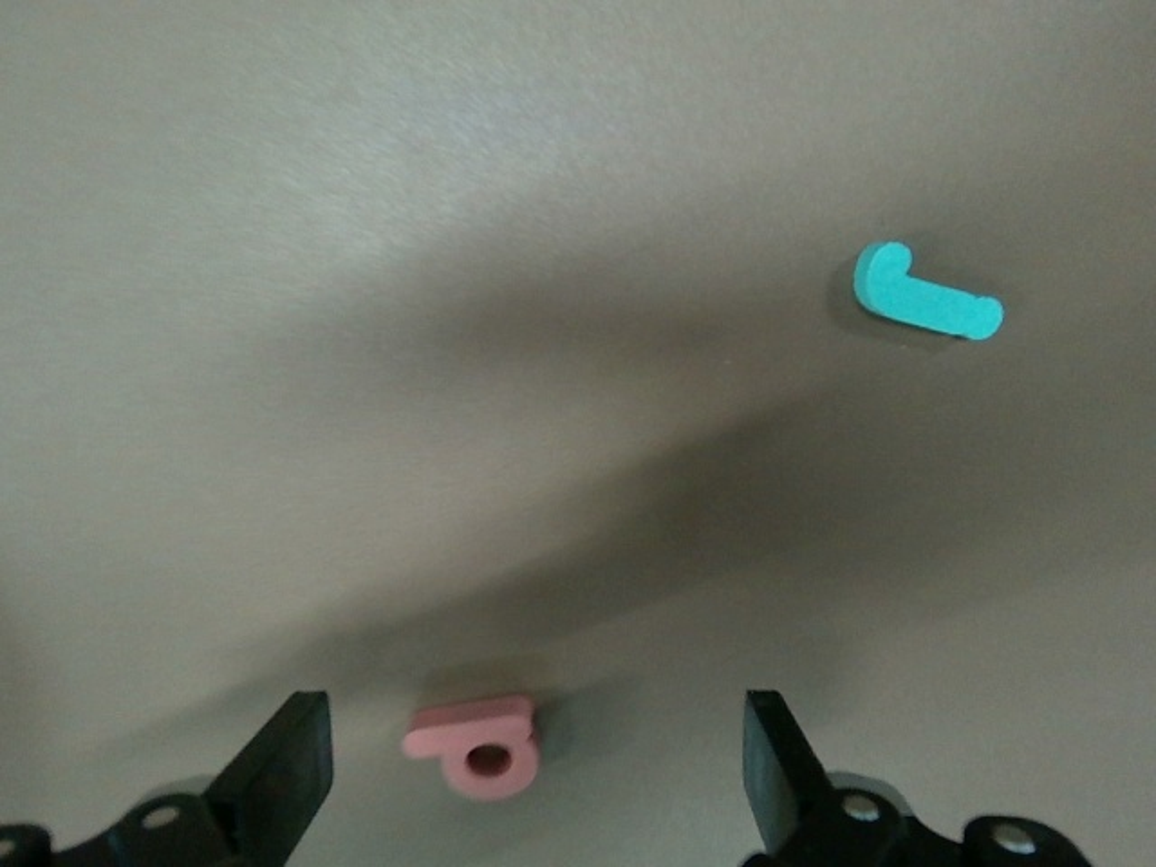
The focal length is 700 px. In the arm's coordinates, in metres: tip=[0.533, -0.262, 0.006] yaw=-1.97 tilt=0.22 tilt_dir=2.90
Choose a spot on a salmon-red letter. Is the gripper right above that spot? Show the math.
Salmon-red letter: at (481, 745)
Going straight down, the gripper lands at: (540, 673)
Gap right in the image ≈ -0.017 m
Gap up in the image ≈ -0.020 m
Image right, in the arm's axes = (cos(yaw), sin(yaw)) = (cos(-1.97), sin(-1.97)) = (-0.389, -0.921)
Image up, in the arm's axes = (-sin(yaw), cos(yaw)) = (0.921, -0.389)
Move = gap right × image right + gap up × image up = -0.017 × (-0.389, -0.921) + (-0.020) × (0.921, -0.389) = (-0.012, 0.023) m
New position = tip + move = (0.533, -0.262) + (-0.012, 0.023) = (0.521, -0.239) m
Length of the move = √((-0.012)² + 0.023²) = 0.026 m
Lined up (within 0.02 m)? 0.026 ≥ 0.02, so no
